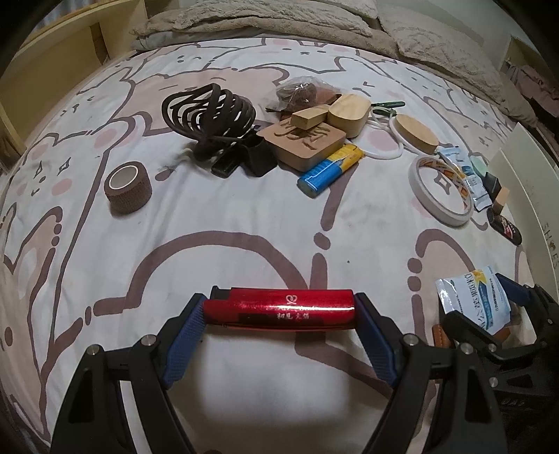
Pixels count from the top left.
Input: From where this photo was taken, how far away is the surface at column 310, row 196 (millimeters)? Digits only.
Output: 167
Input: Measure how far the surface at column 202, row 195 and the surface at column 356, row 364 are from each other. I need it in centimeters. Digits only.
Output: 16.4
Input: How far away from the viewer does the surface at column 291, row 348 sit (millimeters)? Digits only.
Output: 113
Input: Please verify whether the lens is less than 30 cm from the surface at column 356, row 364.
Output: yes
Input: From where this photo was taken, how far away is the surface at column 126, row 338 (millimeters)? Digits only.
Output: 103
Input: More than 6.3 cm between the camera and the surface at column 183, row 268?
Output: yes
